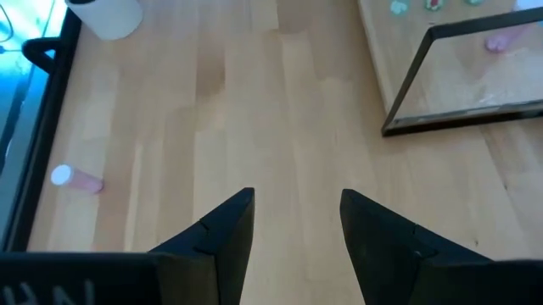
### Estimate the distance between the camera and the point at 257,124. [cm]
39.4 cm

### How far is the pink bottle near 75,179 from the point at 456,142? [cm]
48.5 cm

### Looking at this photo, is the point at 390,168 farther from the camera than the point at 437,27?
Yes

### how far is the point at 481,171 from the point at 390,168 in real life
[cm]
10.3 cm

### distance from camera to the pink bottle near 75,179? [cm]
34.9 cm

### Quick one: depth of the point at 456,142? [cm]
34.1 cm

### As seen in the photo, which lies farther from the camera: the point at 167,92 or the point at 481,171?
The point at 167,92

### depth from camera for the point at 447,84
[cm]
32.3 cm

